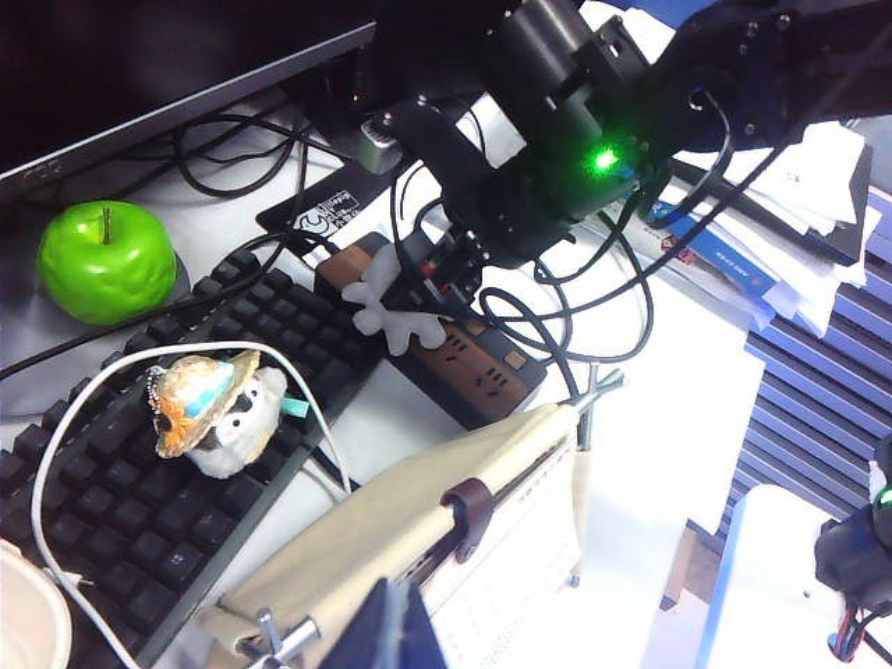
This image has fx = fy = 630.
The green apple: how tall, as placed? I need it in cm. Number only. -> 8.4
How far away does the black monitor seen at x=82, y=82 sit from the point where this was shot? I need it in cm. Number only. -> 34.1
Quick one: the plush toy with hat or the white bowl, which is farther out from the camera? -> plush toy with hat
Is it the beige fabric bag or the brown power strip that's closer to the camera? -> beige fabric bag
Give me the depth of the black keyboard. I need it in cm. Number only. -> 34.2
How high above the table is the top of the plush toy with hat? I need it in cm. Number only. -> 9.9
